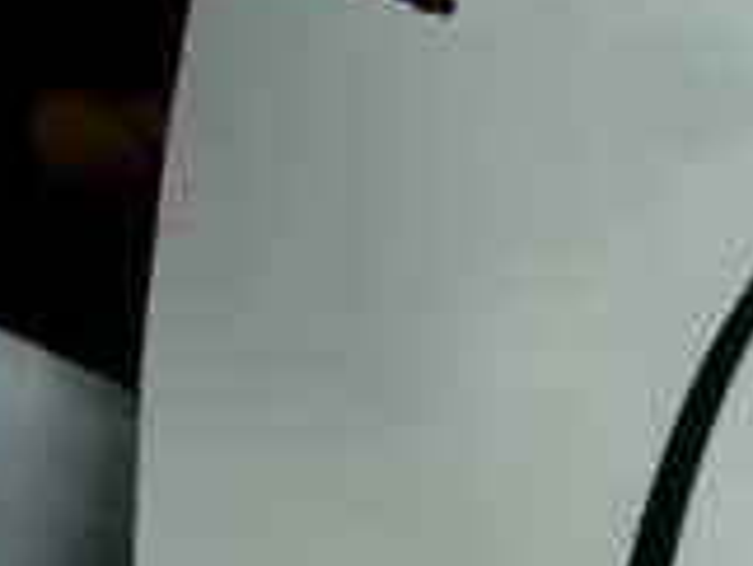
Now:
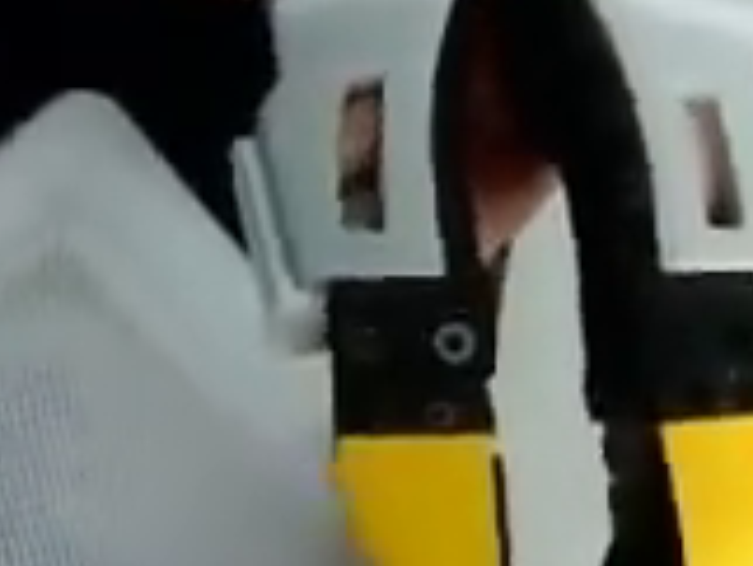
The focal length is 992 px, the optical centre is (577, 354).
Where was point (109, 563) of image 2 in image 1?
out of view
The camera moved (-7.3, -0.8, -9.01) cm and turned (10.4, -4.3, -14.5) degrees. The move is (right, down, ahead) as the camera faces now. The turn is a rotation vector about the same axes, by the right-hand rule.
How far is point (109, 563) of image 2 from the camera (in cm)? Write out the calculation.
In image 1: out of view, so can't triangulate
Depth by eye ≈ 27.9 cm
